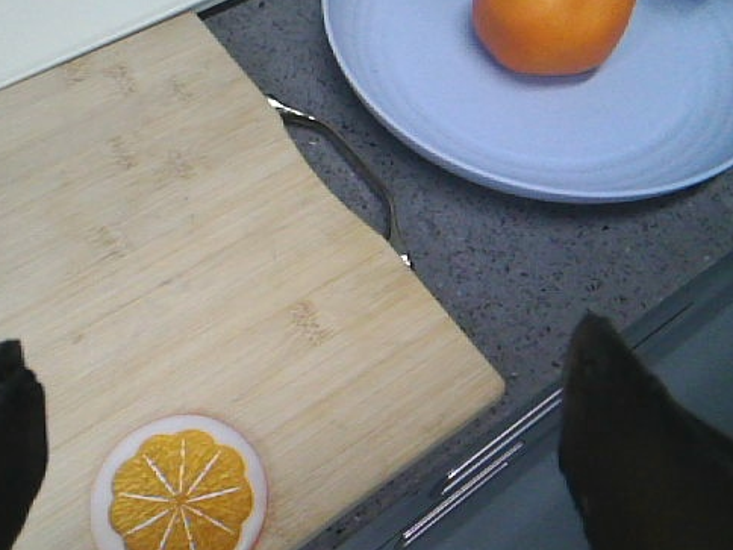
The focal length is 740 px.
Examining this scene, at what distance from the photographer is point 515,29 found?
341 mm

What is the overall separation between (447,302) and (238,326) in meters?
0.089

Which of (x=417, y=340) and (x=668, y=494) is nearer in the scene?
(x=668, y=494)

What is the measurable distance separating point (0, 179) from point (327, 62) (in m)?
0.167

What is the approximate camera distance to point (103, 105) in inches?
13.01

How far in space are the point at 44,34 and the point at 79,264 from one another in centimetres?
14.8

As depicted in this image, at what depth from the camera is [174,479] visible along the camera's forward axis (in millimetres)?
251

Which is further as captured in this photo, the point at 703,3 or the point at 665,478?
the point at 703,3

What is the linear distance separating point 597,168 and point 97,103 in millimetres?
231

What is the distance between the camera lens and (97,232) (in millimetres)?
298

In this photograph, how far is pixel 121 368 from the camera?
10.71 inches

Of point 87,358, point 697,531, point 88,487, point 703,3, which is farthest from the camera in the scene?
point 703,3

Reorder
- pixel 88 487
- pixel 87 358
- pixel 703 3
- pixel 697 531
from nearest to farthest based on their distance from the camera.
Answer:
pixel 697 531, pixel 88 487, pixel 87 358, pixel 703 3

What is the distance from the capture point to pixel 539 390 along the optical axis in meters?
0.298

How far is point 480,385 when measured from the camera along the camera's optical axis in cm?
28.0

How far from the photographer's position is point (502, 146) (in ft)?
1.156

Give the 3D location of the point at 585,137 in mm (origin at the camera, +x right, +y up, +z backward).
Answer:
(104, 66, -359)

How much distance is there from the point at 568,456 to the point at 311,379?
179mm

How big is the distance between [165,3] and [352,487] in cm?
26.7

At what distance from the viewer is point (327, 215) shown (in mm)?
312

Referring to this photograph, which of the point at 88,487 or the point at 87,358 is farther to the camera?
the point at 87,358

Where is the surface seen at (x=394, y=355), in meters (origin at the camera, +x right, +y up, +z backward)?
(0.010, -0.030, -0.284)

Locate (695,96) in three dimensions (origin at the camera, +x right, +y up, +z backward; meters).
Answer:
(0.161, 0.088, -0.374)
